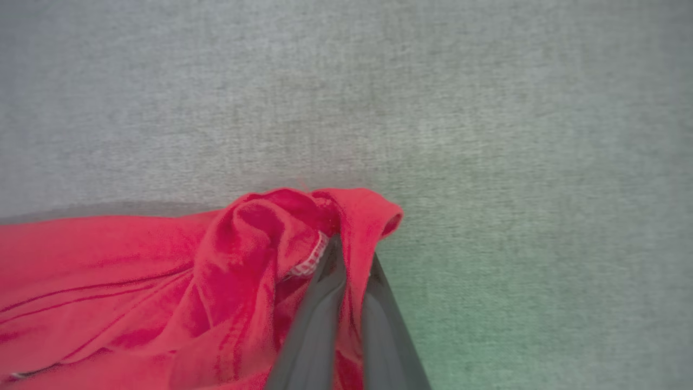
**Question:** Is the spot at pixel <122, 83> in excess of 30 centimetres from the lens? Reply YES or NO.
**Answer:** NO

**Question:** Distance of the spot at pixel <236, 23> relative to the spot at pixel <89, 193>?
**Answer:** 9.8 centimetres

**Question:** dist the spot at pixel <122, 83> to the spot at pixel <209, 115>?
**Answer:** 4.6 centimetres

